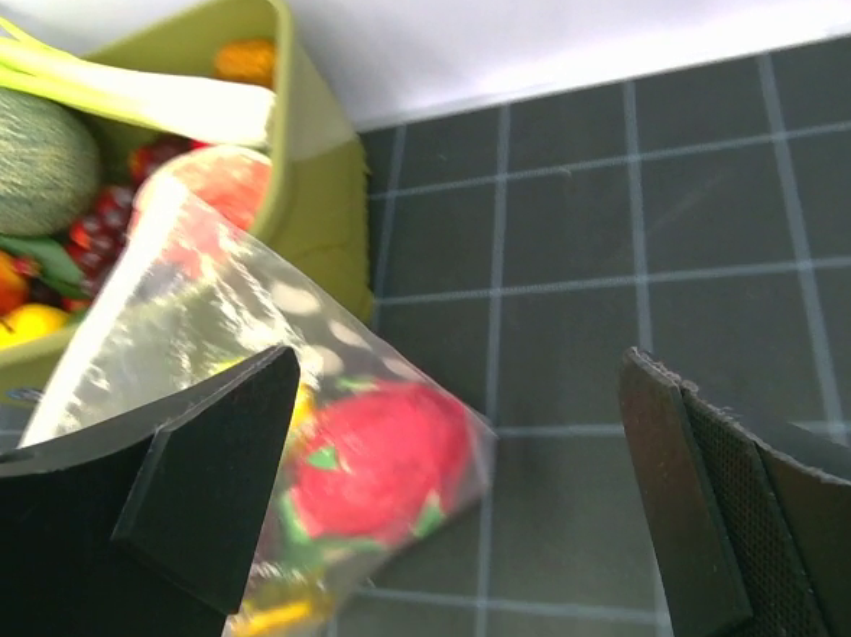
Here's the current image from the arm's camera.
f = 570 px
1. Work out how far left or right the green bin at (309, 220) is from the claw. Reply in plain English.
For the green bin: 3.9 inches to the left.
2. Q: how far are the fingertips from the red food at (399, 439)? Reply in plain English.
I'd put it at 7.5 inches.
3. How far past the fingertips, in the pointing direction, is the green bin? Reply in plain English.
About 7.6 inches along the axis.
